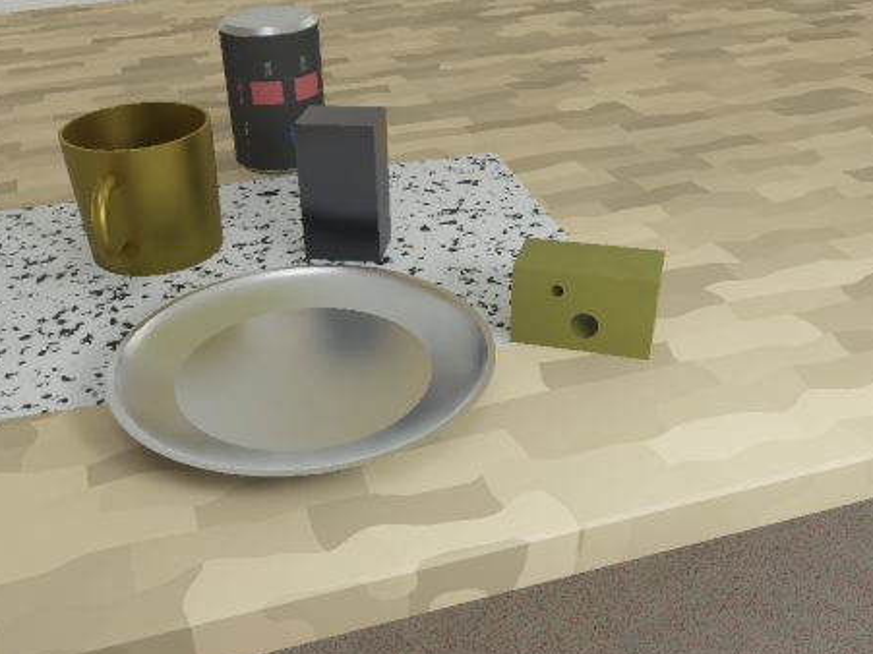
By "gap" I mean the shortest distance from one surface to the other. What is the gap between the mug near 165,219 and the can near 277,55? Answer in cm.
8.5cm
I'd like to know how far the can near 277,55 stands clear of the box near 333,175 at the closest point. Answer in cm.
11.5cm
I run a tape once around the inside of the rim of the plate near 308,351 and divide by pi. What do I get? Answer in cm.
19.0cm
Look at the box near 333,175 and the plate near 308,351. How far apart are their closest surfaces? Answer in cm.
3.3cm
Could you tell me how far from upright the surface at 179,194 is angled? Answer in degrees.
2°
